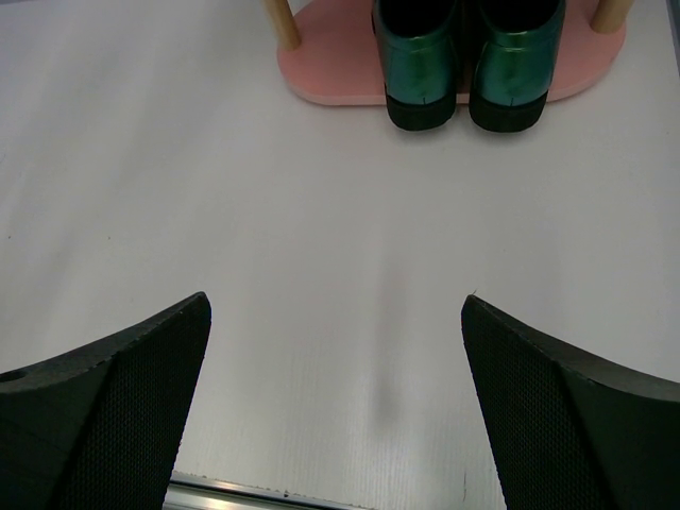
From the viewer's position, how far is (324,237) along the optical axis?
45.0cm

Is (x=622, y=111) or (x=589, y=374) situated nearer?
(x=589, y=374)

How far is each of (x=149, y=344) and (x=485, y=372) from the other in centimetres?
9.6

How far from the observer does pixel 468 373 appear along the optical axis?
37.6 cm

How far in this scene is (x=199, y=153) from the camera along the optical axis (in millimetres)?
528

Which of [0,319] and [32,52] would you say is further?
[32,52]

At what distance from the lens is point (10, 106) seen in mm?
641

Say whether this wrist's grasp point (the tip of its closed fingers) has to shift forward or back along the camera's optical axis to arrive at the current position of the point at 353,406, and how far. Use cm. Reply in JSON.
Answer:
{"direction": "forward", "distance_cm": 23.7}

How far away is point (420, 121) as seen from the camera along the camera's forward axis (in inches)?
16.70

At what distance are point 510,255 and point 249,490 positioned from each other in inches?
13.04

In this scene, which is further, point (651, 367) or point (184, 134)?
point (184, 134)

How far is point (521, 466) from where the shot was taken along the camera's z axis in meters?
0.101

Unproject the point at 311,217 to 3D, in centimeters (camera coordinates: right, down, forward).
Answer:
(-3.3, -4.1, 46.2)

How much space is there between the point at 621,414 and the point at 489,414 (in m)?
0.064

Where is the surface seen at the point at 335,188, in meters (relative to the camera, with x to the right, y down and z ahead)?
(-0.007, -0.074, 0.469)

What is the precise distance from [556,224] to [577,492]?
372 millimetres

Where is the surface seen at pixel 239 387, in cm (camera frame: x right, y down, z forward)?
(-10.2, 13.2, 41.4)

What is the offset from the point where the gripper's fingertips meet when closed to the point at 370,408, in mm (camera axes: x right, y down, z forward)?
(29, 124, 233)

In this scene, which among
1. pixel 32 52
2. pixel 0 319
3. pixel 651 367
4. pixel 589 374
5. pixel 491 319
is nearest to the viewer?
pixel 589 374

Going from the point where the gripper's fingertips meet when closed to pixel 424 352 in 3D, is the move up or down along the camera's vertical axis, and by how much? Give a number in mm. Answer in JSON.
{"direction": "down", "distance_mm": 73}

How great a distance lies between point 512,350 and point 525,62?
0.327m

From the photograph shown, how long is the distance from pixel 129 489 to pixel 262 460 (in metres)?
0.324

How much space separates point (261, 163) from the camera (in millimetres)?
502

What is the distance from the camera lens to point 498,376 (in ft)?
0.376

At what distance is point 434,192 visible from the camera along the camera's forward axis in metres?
0.442

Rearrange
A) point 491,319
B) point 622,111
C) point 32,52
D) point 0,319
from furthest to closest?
point 32,52 → point 0,319 → point 622,111 → point 491,319

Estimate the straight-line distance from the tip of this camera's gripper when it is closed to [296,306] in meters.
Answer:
0.287
